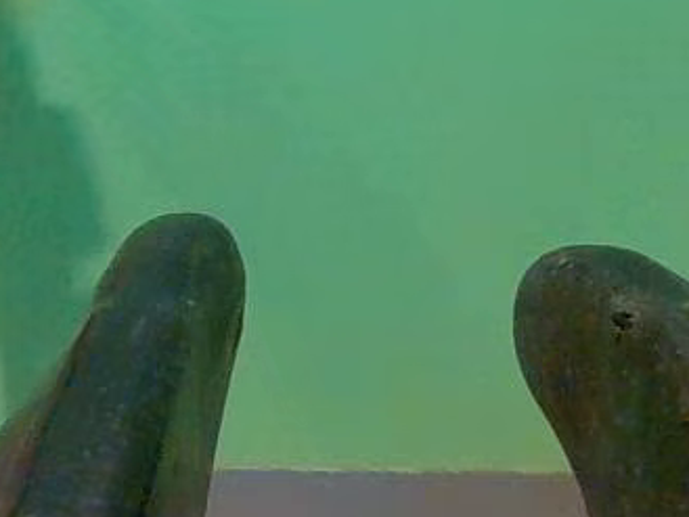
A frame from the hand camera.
| range to the point at (210, 143) | 26.7 cm |
| range to the point at (264, 164) | 26.8 cm |
| range to the point at (68, 145) | 27.6 cm |
| range to the point at (340, 42) | 24.3 cm |
| range to the point at (673, 178) | 24.9 cm |
